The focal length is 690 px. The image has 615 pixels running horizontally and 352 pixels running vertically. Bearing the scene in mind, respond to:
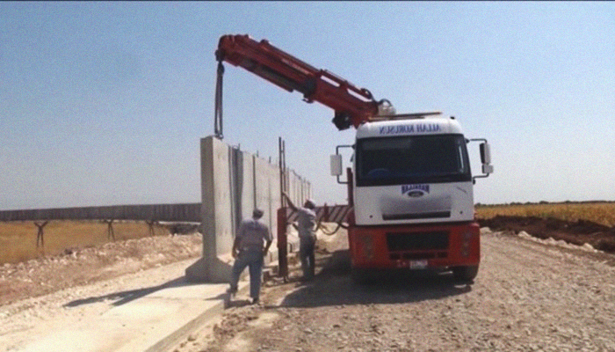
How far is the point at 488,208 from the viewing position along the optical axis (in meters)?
57.8

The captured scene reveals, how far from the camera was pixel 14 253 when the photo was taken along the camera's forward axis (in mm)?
21203

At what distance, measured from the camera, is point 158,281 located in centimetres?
1585

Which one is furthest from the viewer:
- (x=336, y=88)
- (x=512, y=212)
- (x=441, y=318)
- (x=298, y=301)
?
(x=512, y=212)

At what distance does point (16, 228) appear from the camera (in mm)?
27656

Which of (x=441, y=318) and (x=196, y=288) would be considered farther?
(x=196, y=288)

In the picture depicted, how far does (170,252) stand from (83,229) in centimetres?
1587

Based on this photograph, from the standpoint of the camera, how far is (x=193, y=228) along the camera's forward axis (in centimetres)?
3494

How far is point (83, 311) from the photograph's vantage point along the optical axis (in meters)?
11.3

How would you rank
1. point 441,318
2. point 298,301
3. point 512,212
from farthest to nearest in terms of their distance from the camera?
point 512,212 > point 298,301 > point 441,318

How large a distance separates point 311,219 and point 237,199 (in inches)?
111

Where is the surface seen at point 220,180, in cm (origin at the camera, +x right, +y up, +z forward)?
(-182, -10, 1441)

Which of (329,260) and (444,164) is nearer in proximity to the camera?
(444,164)

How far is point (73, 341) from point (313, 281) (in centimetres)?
742

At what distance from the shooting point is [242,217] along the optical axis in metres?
17.0

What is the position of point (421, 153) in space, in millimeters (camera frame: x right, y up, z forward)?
(2101, 414, 12781)

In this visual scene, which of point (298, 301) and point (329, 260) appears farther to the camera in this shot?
point (329, 260)

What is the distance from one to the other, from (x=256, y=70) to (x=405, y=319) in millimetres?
8676

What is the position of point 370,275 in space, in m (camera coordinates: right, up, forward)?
(1.20, -1.89, 13.20)

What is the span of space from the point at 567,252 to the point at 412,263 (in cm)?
1024

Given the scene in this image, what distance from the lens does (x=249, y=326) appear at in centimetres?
984

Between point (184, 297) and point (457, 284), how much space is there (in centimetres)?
519

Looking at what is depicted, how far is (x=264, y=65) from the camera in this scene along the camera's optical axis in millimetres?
16750
